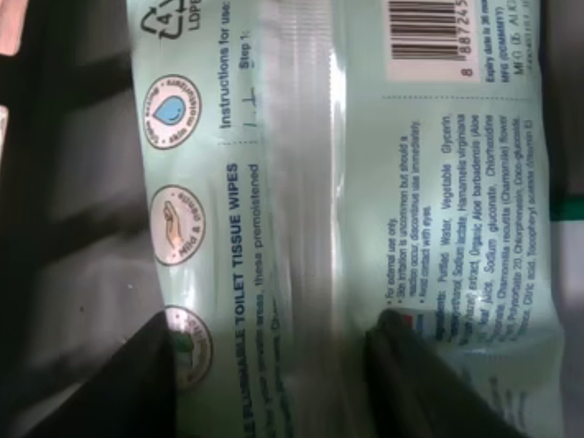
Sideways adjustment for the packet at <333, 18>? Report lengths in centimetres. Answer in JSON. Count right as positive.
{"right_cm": 1.1}
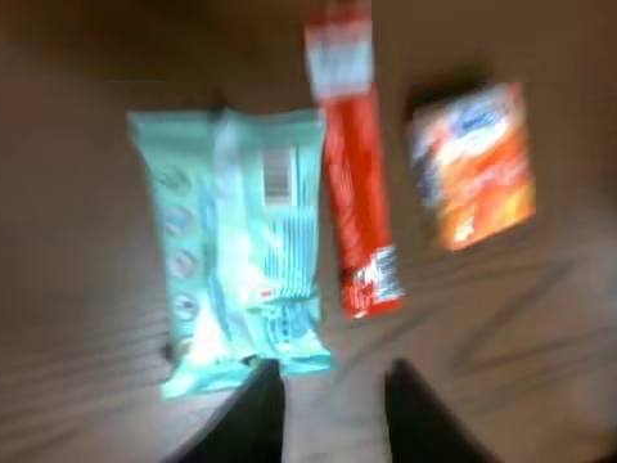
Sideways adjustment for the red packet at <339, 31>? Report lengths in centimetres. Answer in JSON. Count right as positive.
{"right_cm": 0.4}
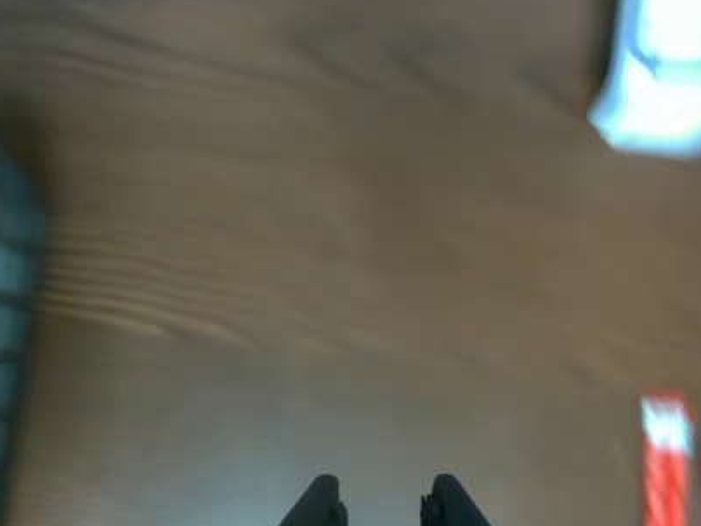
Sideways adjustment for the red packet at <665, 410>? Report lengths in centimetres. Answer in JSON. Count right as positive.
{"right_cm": 22.3}
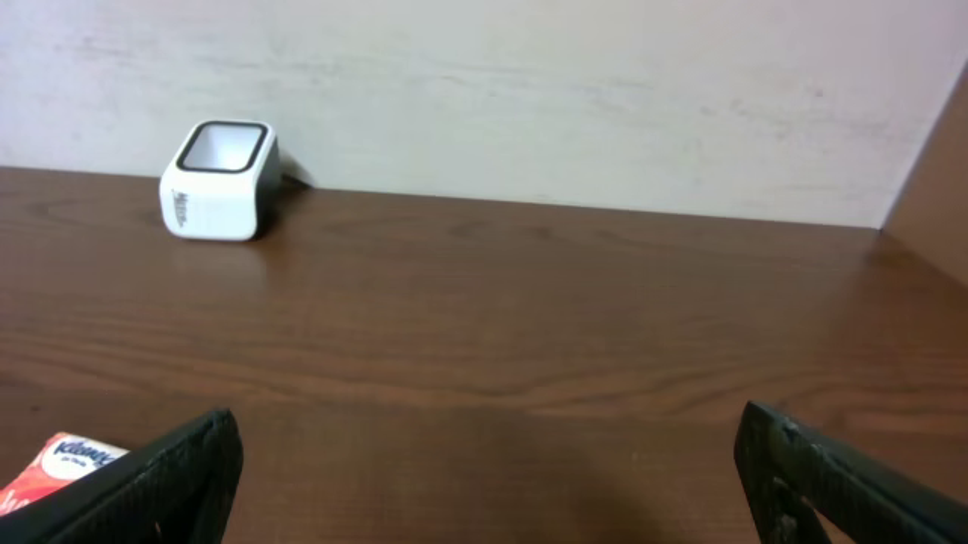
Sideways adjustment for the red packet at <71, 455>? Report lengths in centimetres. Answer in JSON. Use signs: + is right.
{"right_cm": -19.7}
